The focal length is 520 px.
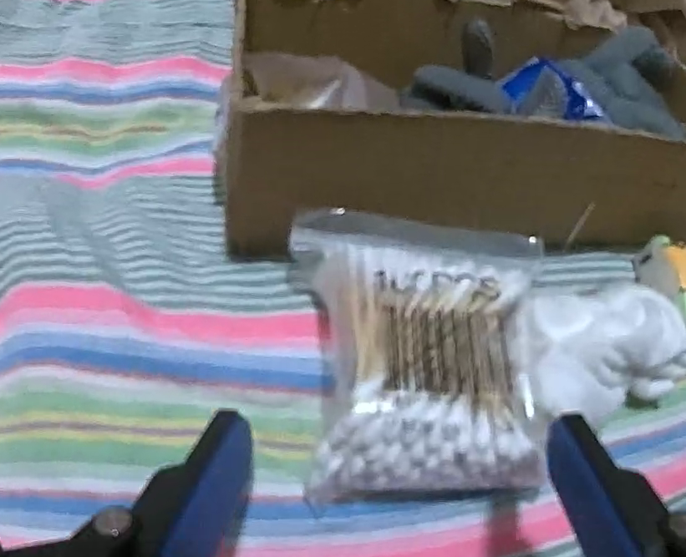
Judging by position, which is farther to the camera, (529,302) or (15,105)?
(15,105)

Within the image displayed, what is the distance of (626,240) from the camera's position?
0.701ft

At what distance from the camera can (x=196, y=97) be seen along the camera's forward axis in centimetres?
26.1

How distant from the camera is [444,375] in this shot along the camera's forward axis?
13.1 centimetres

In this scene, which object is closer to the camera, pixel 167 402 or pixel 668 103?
pixel 167 402

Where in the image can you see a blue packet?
(521, 85)

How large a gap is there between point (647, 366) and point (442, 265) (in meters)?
0.085

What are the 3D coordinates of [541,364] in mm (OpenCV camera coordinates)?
(56, 25, 138)

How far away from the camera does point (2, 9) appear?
244 millimetres

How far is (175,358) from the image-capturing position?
0.151m

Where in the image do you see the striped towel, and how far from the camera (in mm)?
(23, 270), 155 mm

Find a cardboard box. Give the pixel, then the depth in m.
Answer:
[466,179], 0.168 m

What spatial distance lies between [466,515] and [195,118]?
0.738 ft

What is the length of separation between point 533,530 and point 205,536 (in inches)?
3.89

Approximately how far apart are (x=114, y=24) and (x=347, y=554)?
1.012 ft

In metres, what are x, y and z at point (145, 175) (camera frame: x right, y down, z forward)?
(-0.091, -0.047, 0.219)

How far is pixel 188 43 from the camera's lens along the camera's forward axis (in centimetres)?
27.0

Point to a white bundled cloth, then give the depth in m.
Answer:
(608, 350), 0.143 m

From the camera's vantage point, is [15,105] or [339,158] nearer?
[339,158]

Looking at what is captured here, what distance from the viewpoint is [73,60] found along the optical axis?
250mm

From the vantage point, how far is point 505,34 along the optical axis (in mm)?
247
